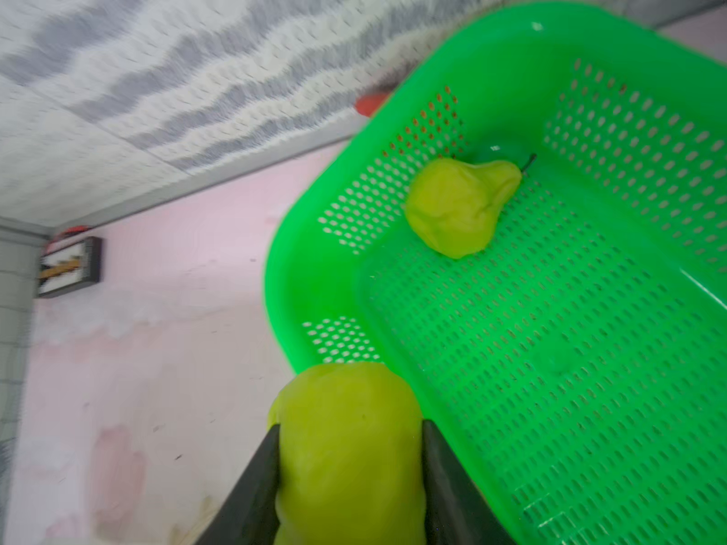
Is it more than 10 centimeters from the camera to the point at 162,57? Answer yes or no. yes
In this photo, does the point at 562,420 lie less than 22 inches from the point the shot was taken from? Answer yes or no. yes
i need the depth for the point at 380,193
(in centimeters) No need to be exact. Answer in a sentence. The point at 380,193 lies at roughly 25 centimeters from the camera.
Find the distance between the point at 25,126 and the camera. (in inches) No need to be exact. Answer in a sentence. The distance between the lens and the point at 25,126 is 12 inches.
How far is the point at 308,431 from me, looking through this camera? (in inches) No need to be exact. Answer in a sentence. From the viewpoint of this photo, the point at 308,431 is 3 inches away.
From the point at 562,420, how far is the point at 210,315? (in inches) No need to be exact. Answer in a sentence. A straight line from the point at 562,420 to the point at 210,315 would be 14 inches long.
